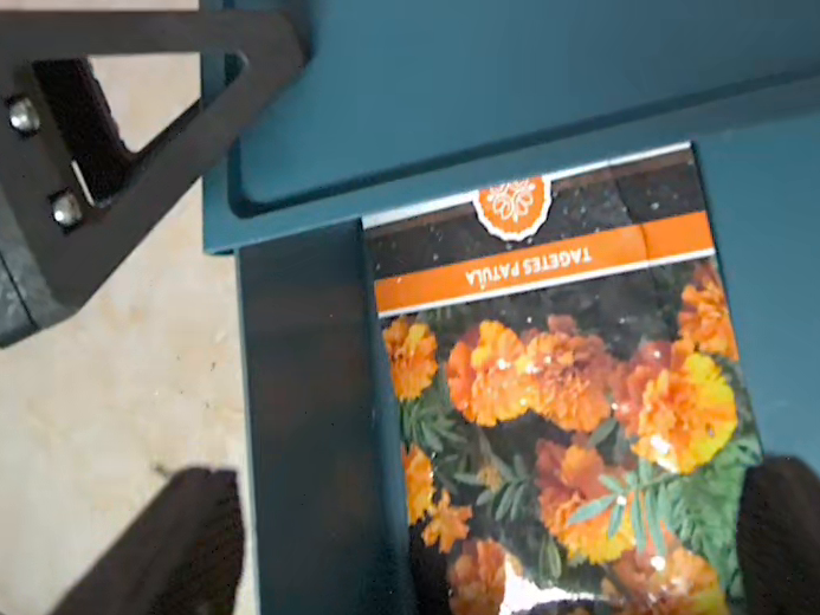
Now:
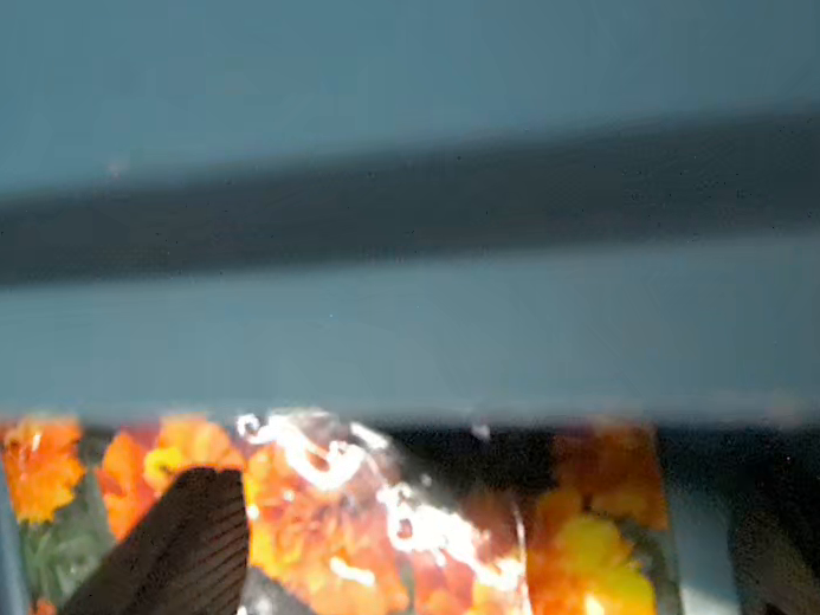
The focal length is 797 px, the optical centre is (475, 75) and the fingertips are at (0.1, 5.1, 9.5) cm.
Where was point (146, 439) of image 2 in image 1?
[472, 342]
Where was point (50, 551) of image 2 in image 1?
[418, 414]
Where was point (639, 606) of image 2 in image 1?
[727, 402]
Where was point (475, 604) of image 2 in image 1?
[644, 406]
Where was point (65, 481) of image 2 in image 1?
[427, 374]
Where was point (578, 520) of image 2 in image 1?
[692, 356]
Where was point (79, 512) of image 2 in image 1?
[434, 391]
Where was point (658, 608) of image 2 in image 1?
[737, 403]
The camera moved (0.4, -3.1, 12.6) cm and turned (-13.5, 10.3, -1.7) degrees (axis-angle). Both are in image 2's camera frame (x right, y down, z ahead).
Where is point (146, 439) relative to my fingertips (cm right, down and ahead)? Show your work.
Same point in image 1: (472, 342)
Lens distortion: small
Corrected for the turn = (472, 342) rotated by (13.5, -10.3, 1.7) degrees = (325, 145)
Disparity in y = 145 - 439 = -294 px
Pixels from centre = 145 - 75 = 70 px
Depth = (focal length · move down - pixels from centre · move ahead) / disparity = (797 · (-3.1) - 70 · 12.6) / (-294) = (-2470.7 - 882) / (-294) = -3352.7 / (-294) = 11.4 cm
Right of the camera ≈ -4.7 cm
Down from the camera ≈ 4.9 cm
Offset = (right, down, depth) - fingertips = (-4.7, 4.9, 11.4) - (0.1, 5.1, 9.5) = (-4.8, -0.2, 1.9) cm
Would the fingertips close on that exact spot? no
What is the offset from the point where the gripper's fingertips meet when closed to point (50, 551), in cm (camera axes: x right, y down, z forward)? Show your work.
Same point in image 1: (418, 414)
Lens distortion: small
Corrected for the turn = (418, 414) rotated by (13.5, -10.3, 1.7) degrees = (272, 211)
Disparity in y = 211 - 551 = -340 px
Pixels from centre = 211 - 75 = 136 px
Depth = (focal length · move down - pixels from centre · move ahead) / disparity = (797 · (-3.1) - 136 · 12.6) / (-340) = (-2470.7 - 1713.6) / (-340) = -4184.3 / (-340) = 12.3 cm
Right of the camera ≈ -6.6 cm
Down from the camera ≈ 6.9 cm
Offset = (right, down, depth) - fingertips = (-6.6, 6.9, 12.3) - (0.1, 5.1, 9.5) = (-6.7, 1.8, 2.8) cm
Would the fingertips close on that exact spot? no
